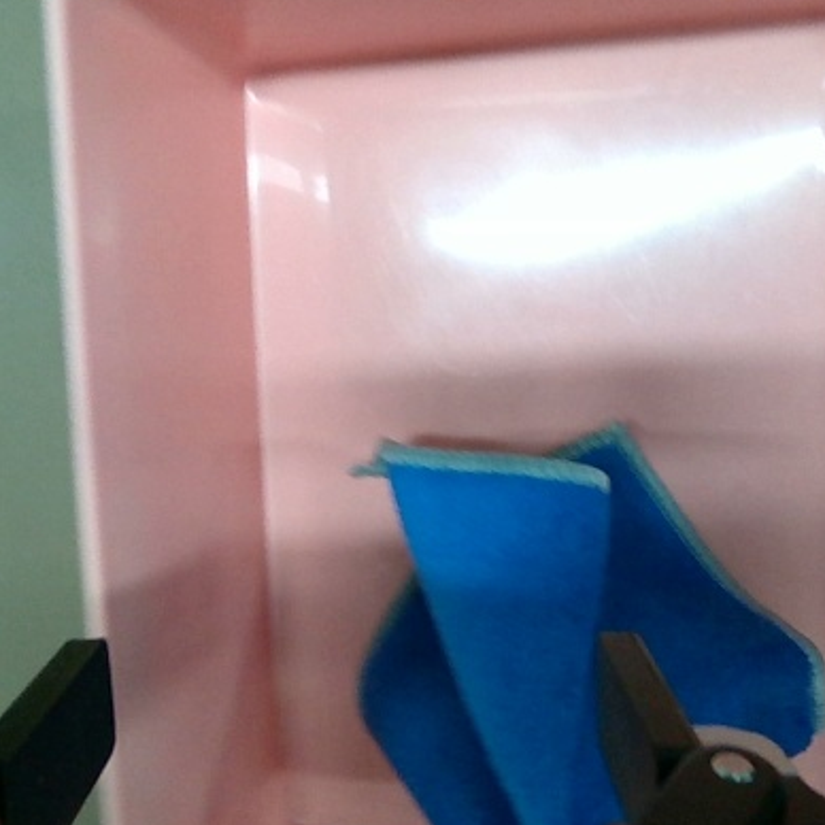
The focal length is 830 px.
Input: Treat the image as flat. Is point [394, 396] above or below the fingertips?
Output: Point [394, 396] appears above the fingertips in the image.
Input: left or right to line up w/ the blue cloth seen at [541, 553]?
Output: It's right for the blue cloth seen at [541, 553].
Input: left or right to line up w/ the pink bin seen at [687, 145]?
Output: It's right for the pink bin seen at [687, 145].
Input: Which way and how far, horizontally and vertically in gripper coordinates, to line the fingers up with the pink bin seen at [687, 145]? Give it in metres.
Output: The gripper should go 0.104m to the right and 0.113m up.
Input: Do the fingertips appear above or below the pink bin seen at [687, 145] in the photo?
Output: The fingertips appear below the pink bin seen at [687, 145] in the photo.
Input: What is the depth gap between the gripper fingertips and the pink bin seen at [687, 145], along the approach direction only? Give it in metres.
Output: I'd say 0.124m.
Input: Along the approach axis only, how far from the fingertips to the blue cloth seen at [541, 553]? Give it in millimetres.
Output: Estimated 62mm.
